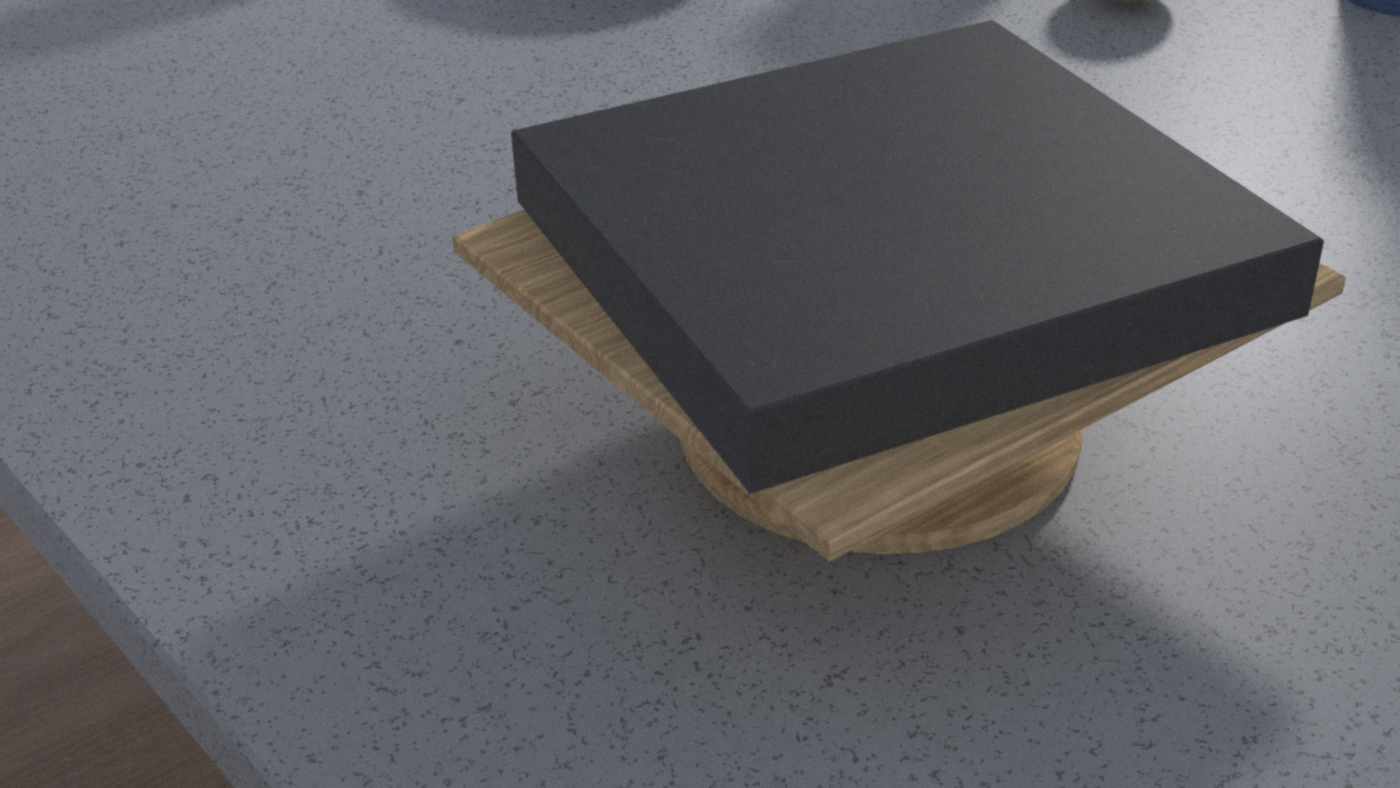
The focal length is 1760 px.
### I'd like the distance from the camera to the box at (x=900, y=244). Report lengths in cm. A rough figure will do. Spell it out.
Fifty-two centimetres.

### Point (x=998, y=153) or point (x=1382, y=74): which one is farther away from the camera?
Point (x=1382, y=74).

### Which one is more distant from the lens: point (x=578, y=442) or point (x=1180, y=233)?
Point (x=578, y=442).

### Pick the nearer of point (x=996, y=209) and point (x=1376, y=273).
Point (x=996, y=209).

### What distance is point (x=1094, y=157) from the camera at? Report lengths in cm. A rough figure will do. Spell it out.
Fifty-six centimetres.

